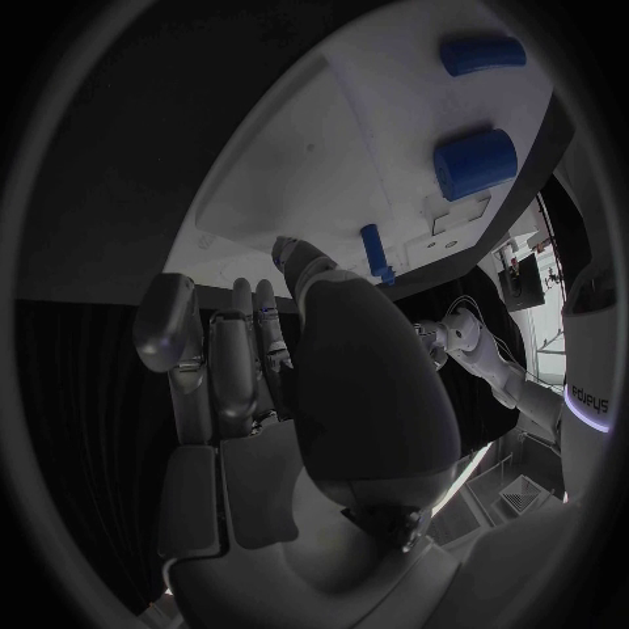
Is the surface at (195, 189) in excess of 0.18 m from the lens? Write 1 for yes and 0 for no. 0
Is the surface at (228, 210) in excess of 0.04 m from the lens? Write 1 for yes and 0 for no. 1
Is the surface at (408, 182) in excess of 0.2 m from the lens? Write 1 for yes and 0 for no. 0
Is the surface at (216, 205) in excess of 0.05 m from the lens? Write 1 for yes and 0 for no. 1
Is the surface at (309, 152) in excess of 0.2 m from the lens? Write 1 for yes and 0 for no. 0
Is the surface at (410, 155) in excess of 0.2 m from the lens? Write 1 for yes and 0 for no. 0
